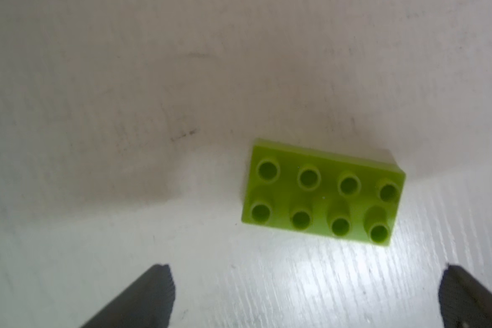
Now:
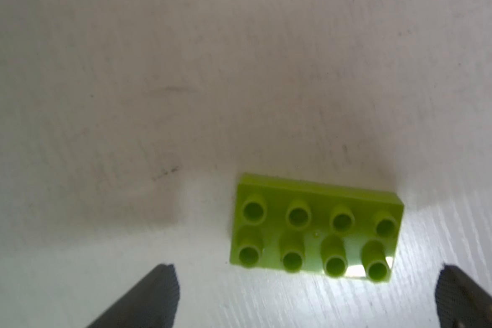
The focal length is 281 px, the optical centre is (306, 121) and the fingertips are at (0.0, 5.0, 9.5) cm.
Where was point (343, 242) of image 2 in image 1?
[348, 205]
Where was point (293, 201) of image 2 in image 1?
[305, 163]
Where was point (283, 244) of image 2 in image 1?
[292, 204]
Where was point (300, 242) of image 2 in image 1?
[309, 203]
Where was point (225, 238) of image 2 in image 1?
[237, 200]
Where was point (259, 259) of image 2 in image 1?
[269, 217]
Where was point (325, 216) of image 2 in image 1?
[334, 179]
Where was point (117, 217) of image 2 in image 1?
[135, 175]
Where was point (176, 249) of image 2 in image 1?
[189, 209]
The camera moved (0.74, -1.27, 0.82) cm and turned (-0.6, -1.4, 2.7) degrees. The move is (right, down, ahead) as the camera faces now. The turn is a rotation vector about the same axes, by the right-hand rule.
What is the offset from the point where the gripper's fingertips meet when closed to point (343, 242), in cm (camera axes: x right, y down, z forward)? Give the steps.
Match in image 1: (348, 205)
Lens distortion: small
With the camera's turn undone = (348, 205) rotated by (0.6, 1.4, -2.7) degrees = (359, 200)
Parallax in y = 200 − 242 = -42 px
Pixels from centre = 200 − 121 = 79 px
Depth = (focal length × move down − pixels from centre × move ahead) ÷ parallax = (281 × (-1.27) − 79 × 0.82) ÷ (-42) = (-356.87 − 64.78) ÷ (-42) = -421.65 ÷ (-42) = 10.0 cm
Right of the camera ≈ 1.3 cm
Down from the camera ≈ 4.0 cm
From the fingertips = (right, down, depth) − fingertips = (1.3, 4.0, 10.0) − (0.0, 5.0, 9.5) = (1.3, -1.0, 0.5) cm
Between the fingers? maybe
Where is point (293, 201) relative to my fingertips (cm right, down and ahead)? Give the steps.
Match in image 1: (305, 163)
Lens distortion: small
With the camera's turn undone = (305, 163) rotated by (0.6, 1.4, -2.7) degrees = (314, 160)
Parallax in y = 160 − 201 = -41 px
Pixels from centre = 160 − 121 = 39 px
Depth = (focal length × move down − pixels from centre × move ahead) ÷ parallax = (281 × (-1.27) − 39 × 0.82) ÷ (-41) = (-356.87 − 31.98) ÷ (-41) = -388.85 ÷ (-41) = 9.5 cm
Right of the camera ≈ -0.4 cm
Down from the camera ≈ 2.5 cm
From the fingertips = (right, down, depth) − fingertips = (-0.4, 2.5, 9.5) − (0.0, 5.0, 9.5) = (-0.4, -2.5, 0.0) cm
Between the fingers? no
